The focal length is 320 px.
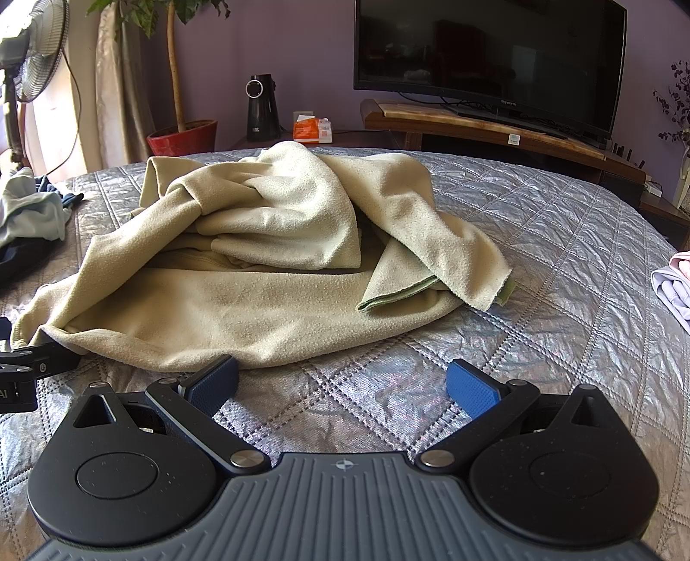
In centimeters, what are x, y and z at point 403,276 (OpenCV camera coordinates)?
(3.5, -0.6, 18.3)

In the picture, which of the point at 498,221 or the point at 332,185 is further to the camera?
the point at 498,221

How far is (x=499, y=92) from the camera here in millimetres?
881

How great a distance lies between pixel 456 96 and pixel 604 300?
0.986 metres

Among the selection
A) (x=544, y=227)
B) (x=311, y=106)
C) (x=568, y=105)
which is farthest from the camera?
(x=311, y=106)

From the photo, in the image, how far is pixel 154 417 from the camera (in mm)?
74

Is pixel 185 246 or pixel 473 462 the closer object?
pixel 473 462

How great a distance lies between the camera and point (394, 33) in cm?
77.8

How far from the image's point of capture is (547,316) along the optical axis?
0.184 metres

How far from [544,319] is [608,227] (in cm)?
27.2

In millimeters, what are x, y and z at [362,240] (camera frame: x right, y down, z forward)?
(13, -31, 213)

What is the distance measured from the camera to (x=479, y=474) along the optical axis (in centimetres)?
4.6

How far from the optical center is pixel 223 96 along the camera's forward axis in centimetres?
113.6

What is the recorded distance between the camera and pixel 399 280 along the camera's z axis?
18.1 centimetres

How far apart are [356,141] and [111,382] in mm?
1069

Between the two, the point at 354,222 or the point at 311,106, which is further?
the point at 311,106

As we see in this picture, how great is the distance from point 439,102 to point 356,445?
123.7 cm

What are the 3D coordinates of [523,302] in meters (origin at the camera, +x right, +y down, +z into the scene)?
(0.124, 0.011, 0.196)

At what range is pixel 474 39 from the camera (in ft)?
2.507

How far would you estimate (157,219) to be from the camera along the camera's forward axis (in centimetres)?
18.0

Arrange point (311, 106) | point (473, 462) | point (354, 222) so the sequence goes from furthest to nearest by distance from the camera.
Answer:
point (311, 106) → point (354, 222) → point (473, 462)

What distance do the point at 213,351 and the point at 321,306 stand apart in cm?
6.5

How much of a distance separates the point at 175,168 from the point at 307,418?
9.31 inches
